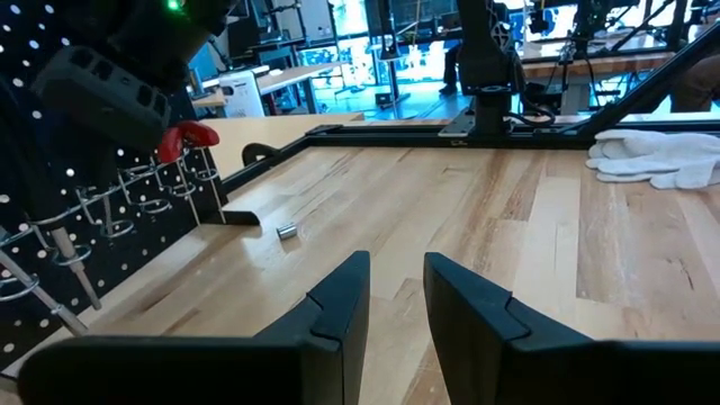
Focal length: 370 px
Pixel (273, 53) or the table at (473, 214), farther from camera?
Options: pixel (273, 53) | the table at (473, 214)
pixel (273, 53)

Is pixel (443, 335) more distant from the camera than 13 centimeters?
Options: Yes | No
No

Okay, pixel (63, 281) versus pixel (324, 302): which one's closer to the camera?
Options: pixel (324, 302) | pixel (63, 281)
pixel (324, 302)

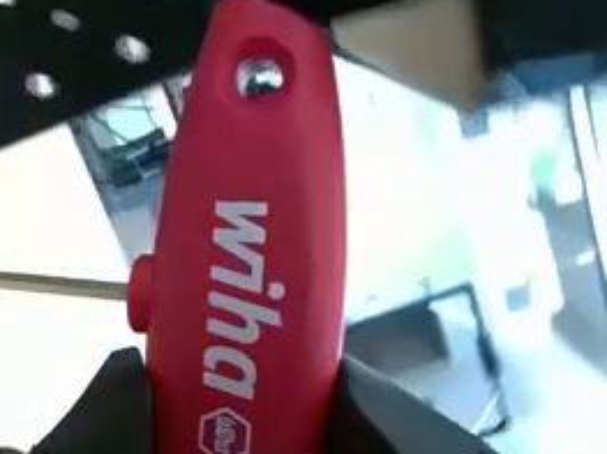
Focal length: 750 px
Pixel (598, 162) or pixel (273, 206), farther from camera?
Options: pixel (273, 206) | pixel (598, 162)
pixel (598, 162)

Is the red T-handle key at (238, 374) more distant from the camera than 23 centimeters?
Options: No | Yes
No

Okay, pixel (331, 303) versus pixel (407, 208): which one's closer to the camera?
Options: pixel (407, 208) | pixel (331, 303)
pixel (331, 303)

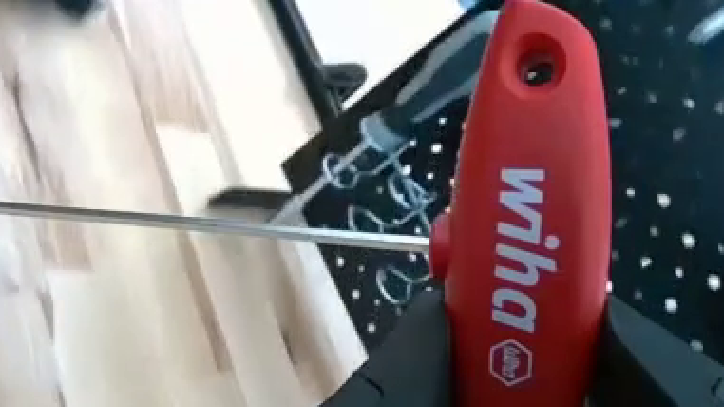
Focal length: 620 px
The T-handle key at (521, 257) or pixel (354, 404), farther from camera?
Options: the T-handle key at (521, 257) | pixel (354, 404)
the T-handle key at (521, 257)

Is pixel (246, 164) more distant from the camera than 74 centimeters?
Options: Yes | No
No

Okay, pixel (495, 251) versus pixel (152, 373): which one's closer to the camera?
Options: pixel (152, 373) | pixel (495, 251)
pixel (495, 251)

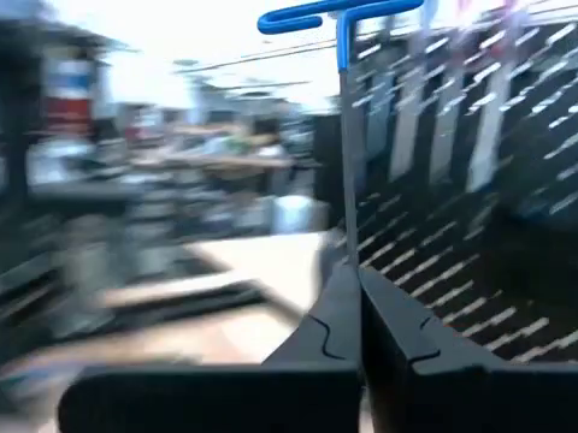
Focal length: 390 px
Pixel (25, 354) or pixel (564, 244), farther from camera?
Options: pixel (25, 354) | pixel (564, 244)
pixel (25, 354)

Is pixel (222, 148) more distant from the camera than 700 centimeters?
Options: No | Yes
No

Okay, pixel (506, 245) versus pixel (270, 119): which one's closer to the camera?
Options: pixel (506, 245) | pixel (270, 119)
pixel (506, 245)

